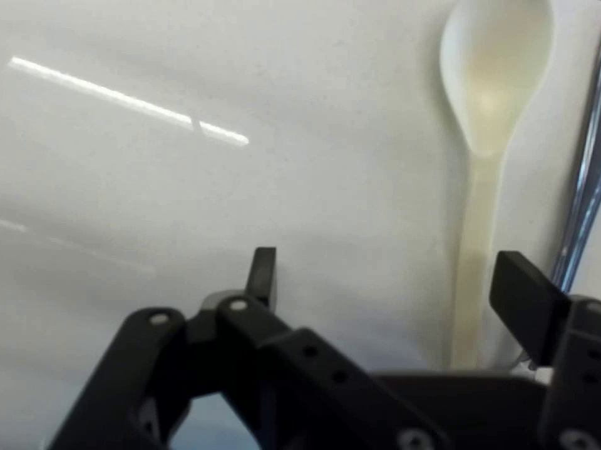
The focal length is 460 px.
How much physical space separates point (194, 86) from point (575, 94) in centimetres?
13.3

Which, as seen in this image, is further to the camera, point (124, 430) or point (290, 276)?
point (290, 276)

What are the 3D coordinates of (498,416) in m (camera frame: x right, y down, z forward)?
(0.036, 0.035, 0.084)

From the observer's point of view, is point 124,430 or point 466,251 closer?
point 124,430

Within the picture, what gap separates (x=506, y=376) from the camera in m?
0.096

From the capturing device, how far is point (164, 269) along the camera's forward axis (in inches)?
7.11

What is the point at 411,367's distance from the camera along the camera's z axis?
189 millimetres

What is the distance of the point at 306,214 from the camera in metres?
0.173

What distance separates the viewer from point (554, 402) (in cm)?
7.6

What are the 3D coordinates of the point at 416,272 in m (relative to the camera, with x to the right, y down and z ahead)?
(0.045, 0.019, 0.178)

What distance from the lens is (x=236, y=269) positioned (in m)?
0.180

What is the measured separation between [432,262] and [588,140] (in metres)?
0.069

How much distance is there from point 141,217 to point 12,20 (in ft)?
0.258

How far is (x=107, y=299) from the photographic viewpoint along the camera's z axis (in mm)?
185

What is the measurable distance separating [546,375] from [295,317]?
0.103 meters

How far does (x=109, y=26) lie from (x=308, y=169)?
0.084 m

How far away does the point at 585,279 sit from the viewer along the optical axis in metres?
0.177

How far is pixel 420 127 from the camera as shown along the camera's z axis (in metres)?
0.164

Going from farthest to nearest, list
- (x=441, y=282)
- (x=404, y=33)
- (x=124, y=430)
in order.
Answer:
(x=441, y=282)
(x=404, y=33)
(x=124, y=430)

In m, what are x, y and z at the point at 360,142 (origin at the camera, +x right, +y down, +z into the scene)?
(0.022, -0.030, 0.165)

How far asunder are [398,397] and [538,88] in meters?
0.130

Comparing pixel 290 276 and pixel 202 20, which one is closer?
pixel 202 20

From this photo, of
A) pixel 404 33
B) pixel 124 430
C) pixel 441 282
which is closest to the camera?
pixel 124 430
